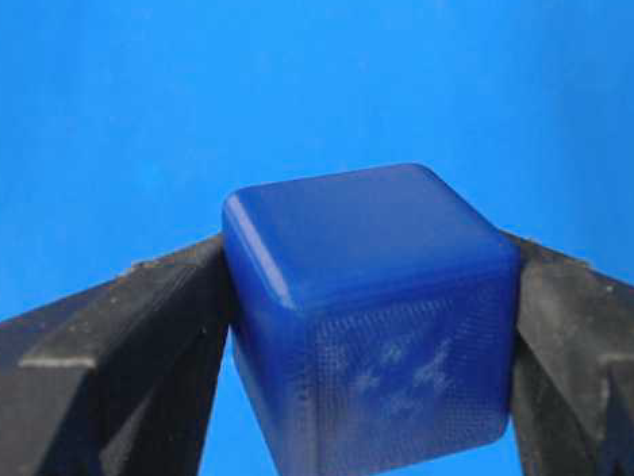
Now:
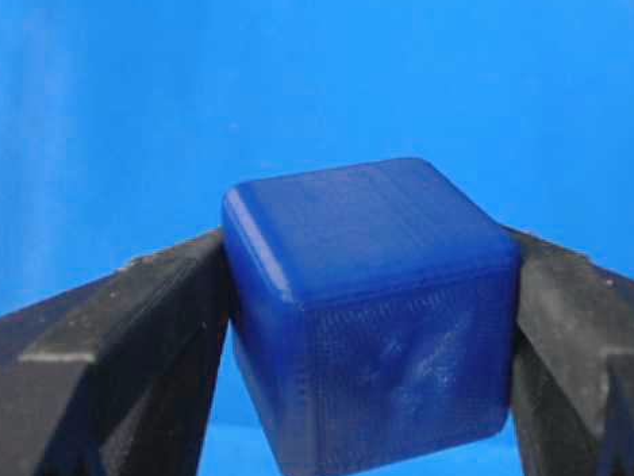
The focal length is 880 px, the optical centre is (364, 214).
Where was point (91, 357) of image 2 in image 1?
on the gripper
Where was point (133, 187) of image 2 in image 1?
[17, 149]
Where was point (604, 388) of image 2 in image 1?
on the gripper
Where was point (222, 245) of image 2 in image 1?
on the gripper
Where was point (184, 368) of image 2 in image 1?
on the gripper
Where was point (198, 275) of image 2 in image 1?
on the gripper
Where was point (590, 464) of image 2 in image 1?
on the gripper
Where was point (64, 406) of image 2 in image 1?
on the gripper
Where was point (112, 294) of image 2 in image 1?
on the gripper
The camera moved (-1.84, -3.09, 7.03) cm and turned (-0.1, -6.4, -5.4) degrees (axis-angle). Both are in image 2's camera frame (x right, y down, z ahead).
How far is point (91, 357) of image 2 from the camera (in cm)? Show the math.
In image 1: it moves with the camera, so can't triangulate
Depth ≈ 9.3 cm
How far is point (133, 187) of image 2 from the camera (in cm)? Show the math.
In image 1: (17, 149)
Lens distortion: small
With the camera's turn undone = (17, 149) rotated by (0.1, 6.4, 5.4) degrees = (133, 123)
Shift in y = 123 - 187 = -64 px
Pixels from centre = 123 - 214 = -91 px
Depth = (focal length × move down - pixels from centre × move ahead) / shift = (880 × (-3.09) - (-91) × 7.03) / (-64) = (-2719.2 - (-639.73)) / (-64) = -2079.47 / (-64) = 32.5 cm
